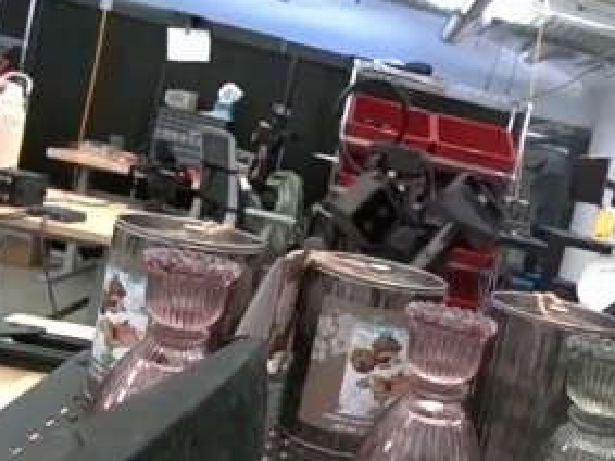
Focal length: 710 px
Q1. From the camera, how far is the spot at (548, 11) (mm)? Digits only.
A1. 4891

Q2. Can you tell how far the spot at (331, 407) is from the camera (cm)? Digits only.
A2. 35.3

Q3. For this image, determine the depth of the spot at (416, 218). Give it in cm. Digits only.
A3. 63.0

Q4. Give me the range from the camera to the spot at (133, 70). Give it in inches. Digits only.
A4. 192.3

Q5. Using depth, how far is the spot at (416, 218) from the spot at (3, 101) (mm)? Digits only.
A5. 2255

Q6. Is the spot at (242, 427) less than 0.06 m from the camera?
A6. no

